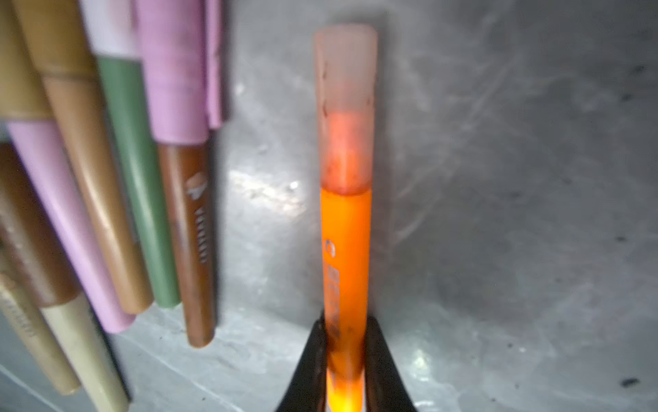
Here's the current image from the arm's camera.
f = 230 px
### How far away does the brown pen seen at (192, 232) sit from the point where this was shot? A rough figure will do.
0.07 meters

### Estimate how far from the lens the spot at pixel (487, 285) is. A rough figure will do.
0.08 meters

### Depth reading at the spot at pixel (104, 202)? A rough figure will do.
0.07 meters

